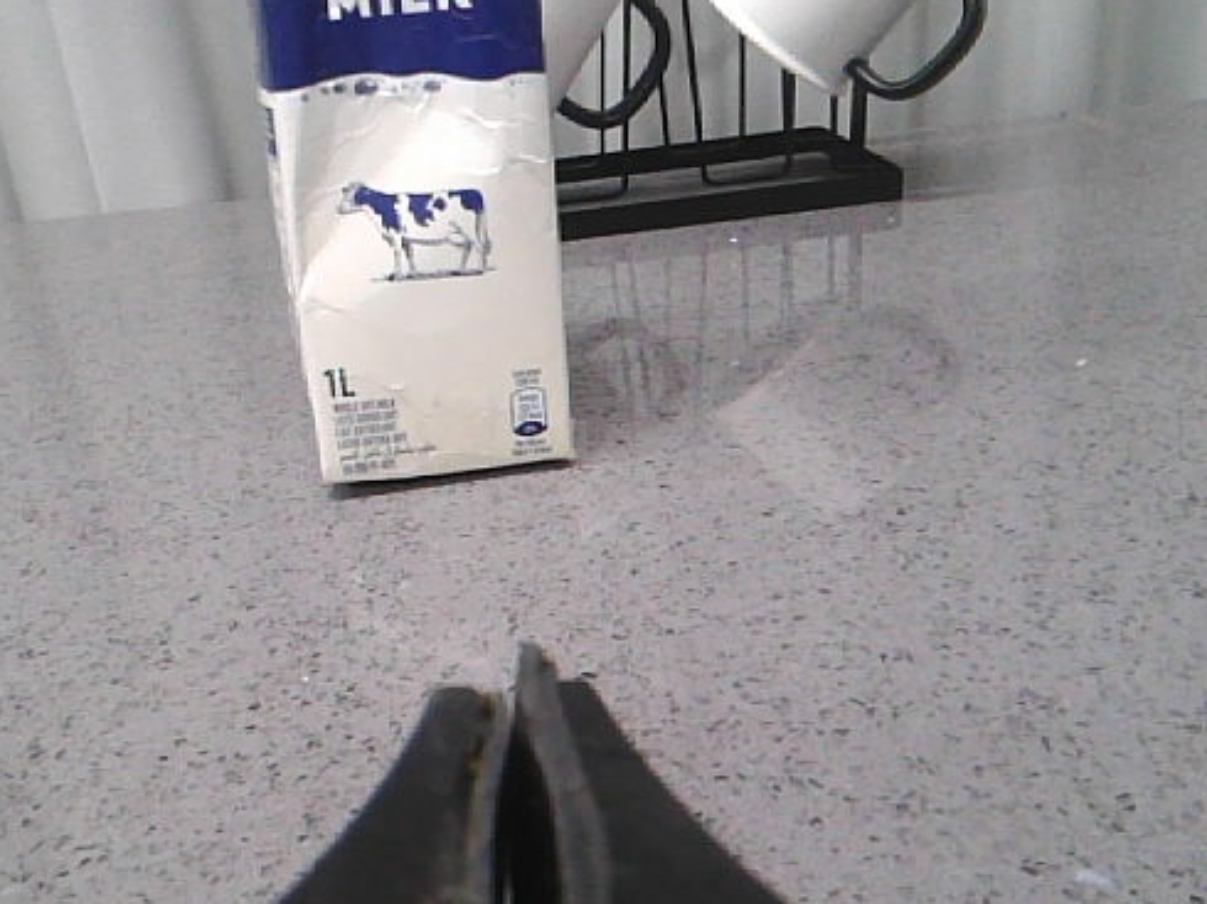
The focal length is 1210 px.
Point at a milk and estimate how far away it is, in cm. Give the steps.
Pixel: (400, 52)
Opposite edges: (276, 217), (553, 195)
Size in pixels = sqrt((553 - 276)**2 + (217 - 195)**2) = 278 px
True size ~ 7.3 cm
Distance from the camera = focal length * true size / size in pixels = 1210 * 7.3 / 278 = 31.8 cm
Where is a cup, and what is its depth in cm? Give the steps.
Pixel: (816, 8)
Opposite edges: (732, 24), (981, 24)
Size in pixels = 981 - 732 = 249 px
True size ~ 10.5 cm
Distance from the camera = focal length * true size / size in pixels = 1210 * 10.5 / 249 = 51.0 cm
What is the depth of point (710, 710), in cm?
24.6
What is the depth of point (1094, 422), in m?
0.349
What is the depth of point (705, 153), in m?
0.683
